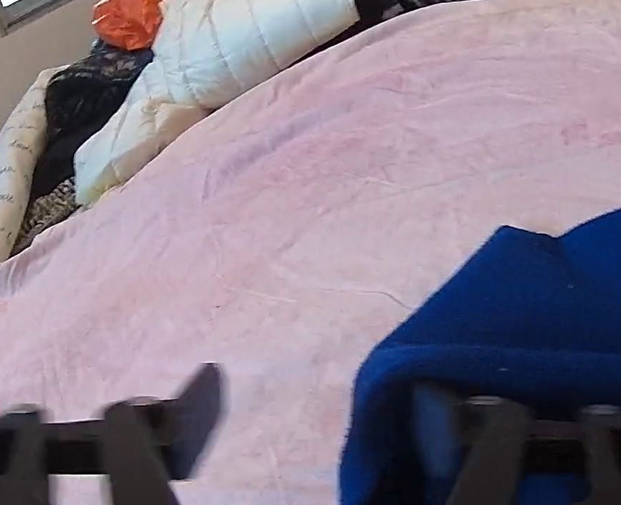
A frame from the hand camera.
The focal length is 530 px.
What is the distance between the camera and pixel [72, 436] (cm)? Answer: The camera is 8.8 centimeters from pixel [72, 436].
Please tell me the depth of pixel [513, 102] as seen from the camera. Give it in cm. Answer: It's roughly 36.0 centimeters from the lens.
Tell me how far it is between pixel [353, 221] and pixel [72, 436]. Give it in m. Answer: 0.241 meters or so.
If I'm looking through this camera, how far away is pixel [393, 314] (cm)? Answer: Estimated at 23.7 centimeters.
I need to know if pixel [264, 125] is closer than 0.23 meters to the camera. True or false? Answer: False
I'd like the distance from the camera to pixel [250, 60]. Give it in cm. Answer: It's about 66.7 centimeters away.
